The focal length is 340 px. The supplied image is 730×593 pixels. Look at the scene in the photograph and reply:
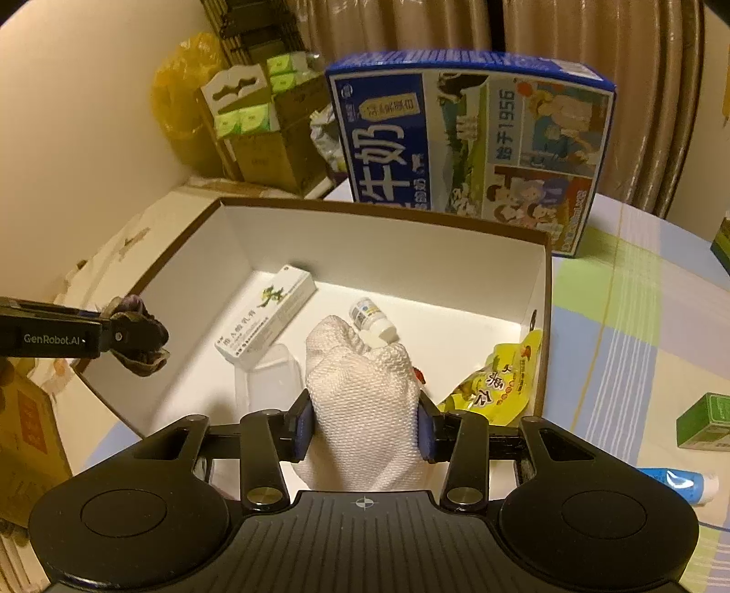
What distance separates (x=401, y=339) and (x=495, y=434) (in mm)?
248

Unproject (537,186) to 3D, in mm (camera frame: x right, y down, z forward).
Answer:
(181, -135, 306)

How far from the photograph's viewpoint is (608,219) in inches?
15.83

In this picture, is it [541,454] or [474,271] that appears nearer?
[541,454]

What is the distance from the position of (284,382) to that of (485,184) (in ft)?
0.940

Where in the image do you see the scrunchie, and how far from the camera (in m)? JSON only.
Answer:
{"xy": [144, 364], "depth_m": 0.202}

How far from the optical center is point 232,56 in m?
1.158

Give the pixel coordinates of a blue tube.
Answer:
(680, 486)

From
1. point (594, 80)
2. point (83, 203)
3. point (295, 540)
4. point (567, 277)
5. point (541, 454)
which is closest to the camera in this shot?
point (295, 540)

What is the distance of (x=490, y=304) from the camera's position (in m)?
0.315

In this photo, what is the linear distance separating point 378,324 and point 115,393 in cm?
26.5

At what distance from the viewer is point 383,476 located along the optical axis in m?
0.115

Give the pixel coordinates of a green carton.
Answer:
(705,422)

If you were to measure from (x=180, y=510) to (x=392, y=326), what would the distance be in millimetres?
277

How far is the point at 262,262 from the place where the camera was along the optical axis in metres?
0.408

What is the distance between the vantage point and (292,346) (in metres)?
0.346

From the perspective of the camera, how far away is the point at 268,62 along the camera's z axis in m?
1.064

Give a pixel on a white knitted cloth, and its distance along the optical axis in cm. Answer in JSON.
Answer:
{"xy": [363, 411], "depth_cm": 11.6}

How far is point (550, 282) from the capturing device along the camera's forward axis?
210 millimetres

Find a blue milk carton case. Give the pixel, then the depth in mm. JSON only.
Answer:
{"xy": [470, 146], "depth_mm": 296}

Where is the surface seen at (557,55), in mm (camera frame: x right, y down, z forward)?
(721, -970, 843)

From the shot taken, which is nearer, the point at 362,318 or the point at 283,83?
the point at 362,318
